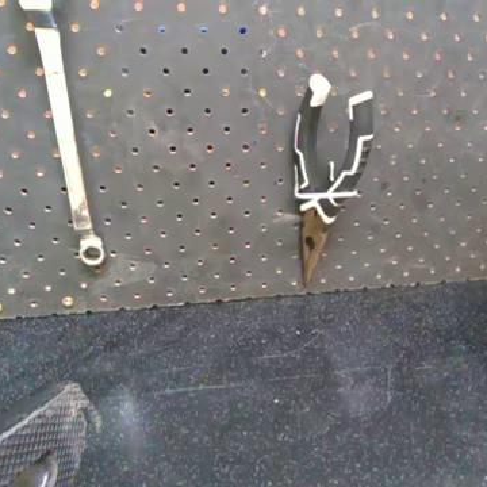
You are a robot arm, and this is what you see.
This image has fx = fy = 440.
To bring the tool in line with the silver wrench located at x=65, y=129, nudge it left.
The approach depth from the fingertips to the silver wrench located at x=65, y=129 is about 20.7 centimetres.
